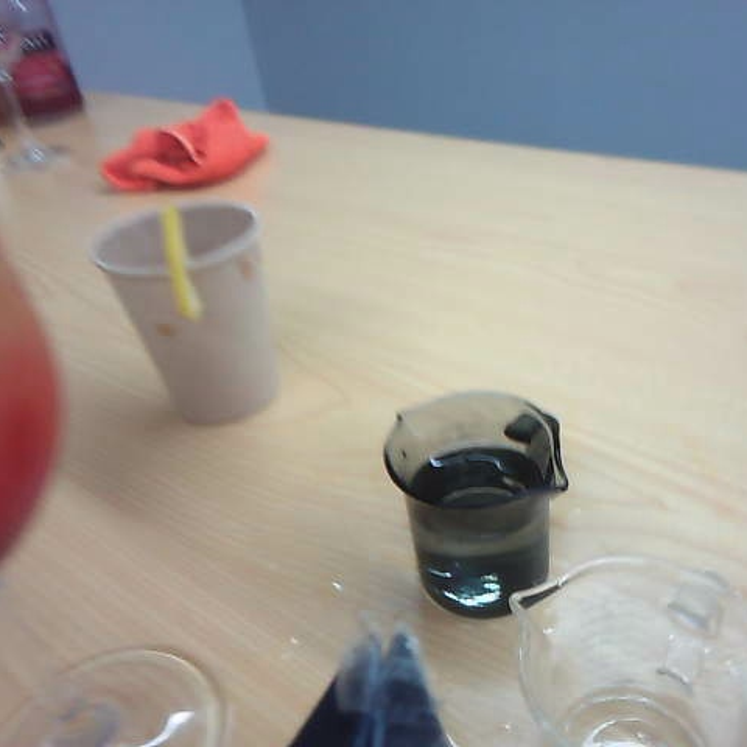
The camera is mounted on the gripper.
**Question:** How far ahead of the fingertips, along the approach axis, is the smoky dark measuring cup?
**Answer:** ~14.3 centimetres

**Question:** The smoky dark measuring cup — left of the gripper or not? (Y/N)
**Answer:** N

